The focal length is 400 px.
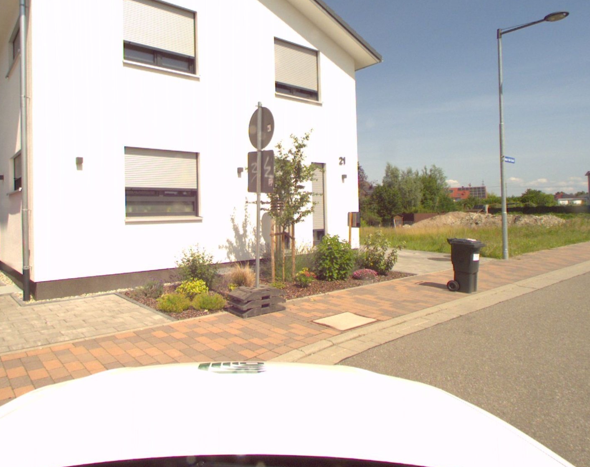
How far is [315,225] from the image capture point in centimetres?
1122

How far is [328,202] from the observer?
1140cm

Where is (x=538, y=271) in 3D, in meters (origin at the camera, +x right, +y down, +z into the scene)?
(5.44, 0.81, 10.52)

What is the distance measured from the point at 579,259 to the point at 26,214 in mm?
14042

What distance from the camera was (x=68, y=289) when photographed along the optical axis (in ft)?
21.5

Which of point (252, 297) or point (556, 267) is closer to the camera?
point (252, 297)

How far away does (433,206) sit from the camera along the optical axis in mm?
69567

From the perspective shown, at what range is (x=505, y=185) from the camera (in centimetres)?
1258

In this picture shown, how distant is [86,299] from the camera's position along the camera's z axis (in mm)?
6418

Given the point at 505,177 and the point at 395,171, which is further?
the point at 395,171

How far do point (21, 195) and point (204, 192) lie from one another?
3.62 meters

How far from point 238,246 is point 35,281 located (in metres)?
4.29

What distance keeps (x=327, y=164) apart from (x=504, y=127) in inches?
204

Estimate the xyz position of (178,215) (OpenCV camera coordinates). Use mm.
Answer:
(-2500, -361, 8301)

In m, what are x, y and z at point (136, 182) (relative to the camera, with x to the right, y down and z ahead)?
(-3.14, -0.97, 7.49)

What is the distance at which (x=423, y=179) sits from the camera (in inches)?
2852

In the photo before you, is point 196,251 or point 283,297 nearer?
point 283,297

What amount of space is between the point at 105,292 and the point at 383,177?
7342 cm

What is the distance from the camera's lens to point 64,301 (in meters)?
6.28

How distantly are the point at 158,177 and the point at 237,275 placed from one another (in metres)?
2.55

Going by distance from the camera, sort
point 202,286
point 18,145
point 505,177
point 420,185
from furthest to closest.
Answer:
point 420,185
point 505,177
point 18,145
point 202,286

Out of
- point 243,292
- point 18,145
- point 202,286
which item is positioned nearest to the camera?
point 243,292

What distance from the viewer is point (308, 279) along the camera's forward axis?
7800 mm
